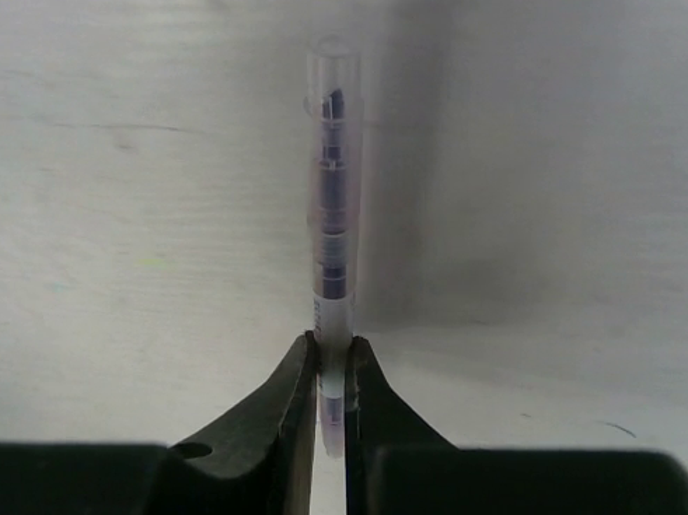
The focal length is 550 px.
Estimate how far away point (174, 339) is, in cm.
19.6
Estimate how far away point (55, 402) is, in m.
0.30
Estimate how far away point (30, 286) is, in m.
0.20
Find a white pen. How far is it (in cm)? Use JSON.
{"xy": [334, 60], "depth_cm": 9.4}
